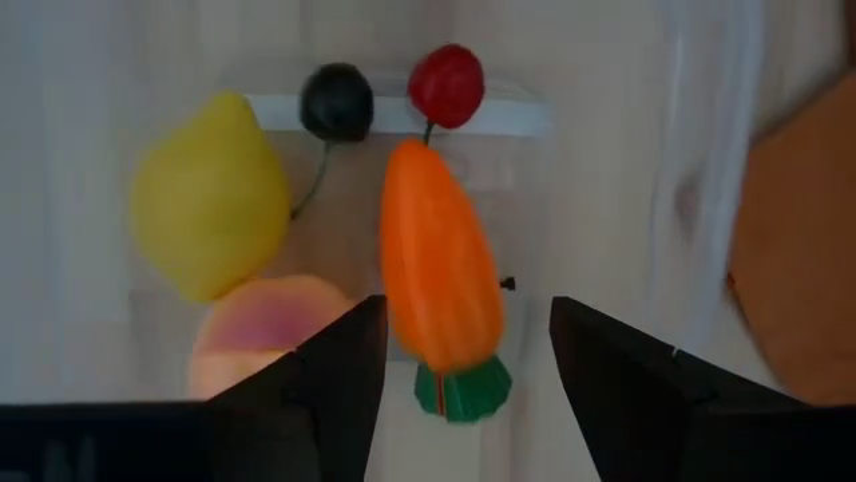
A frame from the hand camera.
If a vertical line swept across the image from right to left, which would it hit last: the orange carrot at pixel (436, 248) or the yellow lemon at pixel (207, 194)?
The yellow lemon.
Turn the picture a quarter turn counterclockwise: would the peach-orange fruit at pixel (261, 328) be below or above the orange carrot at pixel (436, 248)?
Below.
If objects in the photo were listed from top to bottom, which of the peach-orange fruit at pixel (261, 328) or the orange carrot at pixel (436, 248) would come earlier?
The orange carrot.
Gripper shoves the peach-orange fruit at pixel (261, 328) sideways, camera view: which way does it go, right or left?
Left.
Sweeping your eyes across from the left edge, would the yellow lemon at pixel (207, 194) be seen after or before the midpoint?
Before.
